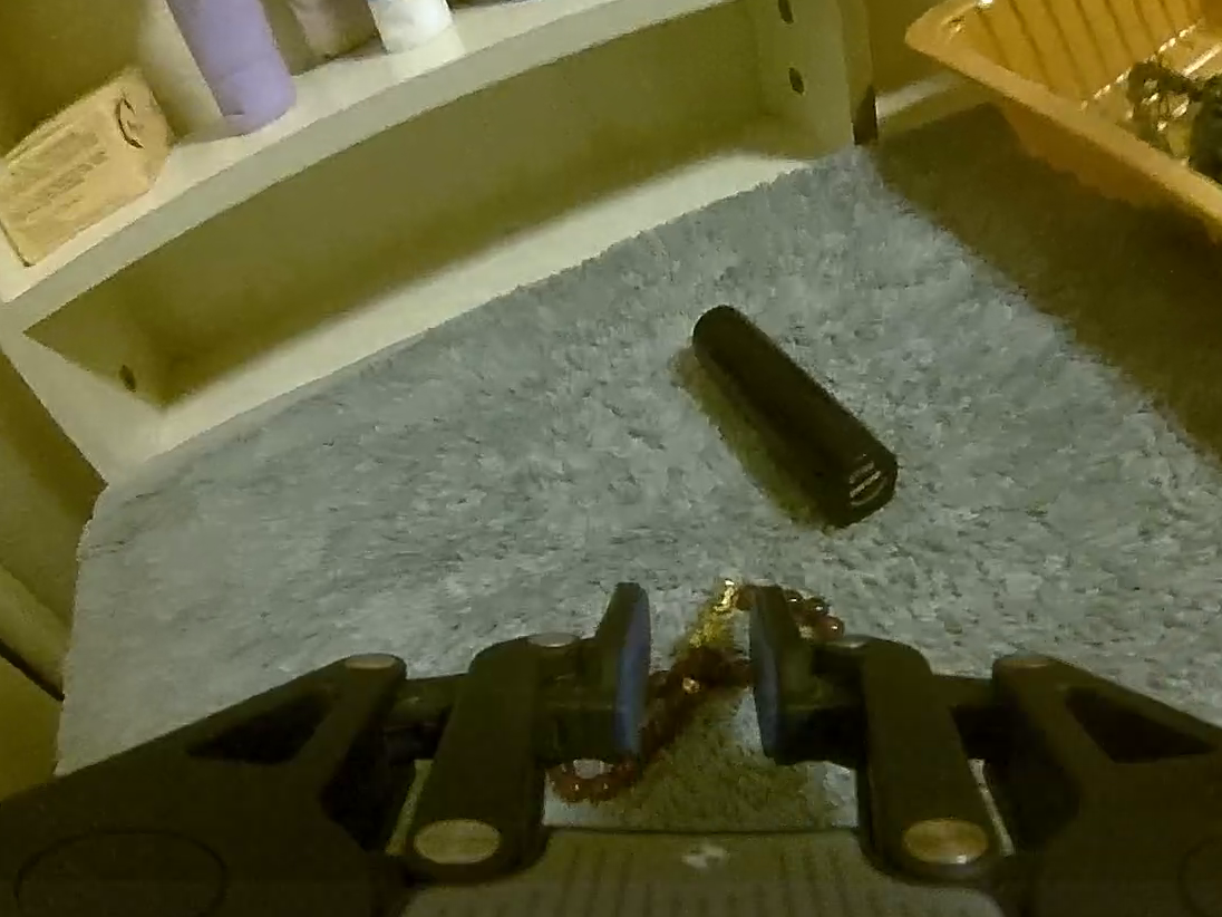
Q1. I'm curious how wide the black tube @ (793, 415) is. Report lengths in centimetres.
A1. About 2.0 centimetres, judging by the image.

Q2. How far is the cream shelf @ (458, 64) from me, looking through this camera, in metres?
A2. The depth is 0.243 metres.

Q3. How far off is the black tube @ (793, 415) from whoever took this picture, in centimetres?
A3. Roughly 21.1 centimetres.

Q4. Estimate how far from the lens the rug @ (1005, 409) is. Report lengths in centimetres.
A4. Around 21.5 centimetres.

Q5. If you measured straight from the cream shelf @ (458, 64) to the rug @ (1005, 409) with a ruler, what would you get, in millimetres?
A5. It comes to 197 millimetres.

